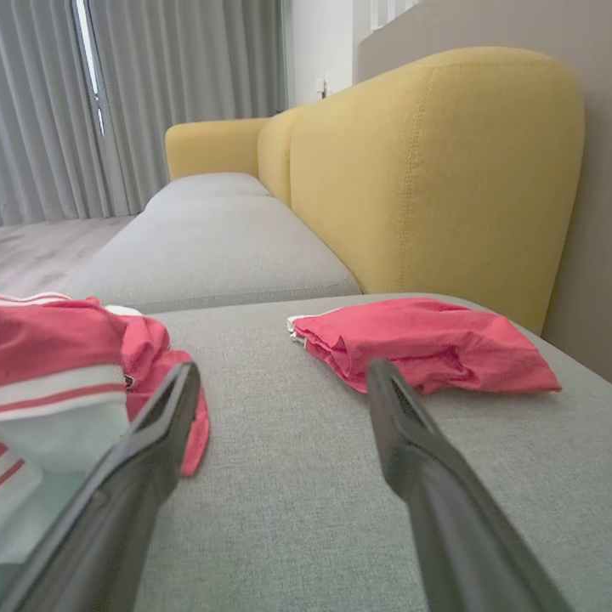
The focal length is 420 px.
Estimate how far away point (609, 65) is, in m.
0.594
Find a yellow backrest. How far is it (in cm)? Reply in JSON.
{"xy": [436, 151], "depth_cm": 60.8}
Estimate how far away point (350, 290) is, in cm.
75.6
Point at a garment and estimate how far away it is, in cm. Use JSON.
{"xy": [451, 345], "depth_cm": 31.0}
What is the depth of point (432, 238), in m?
0.660
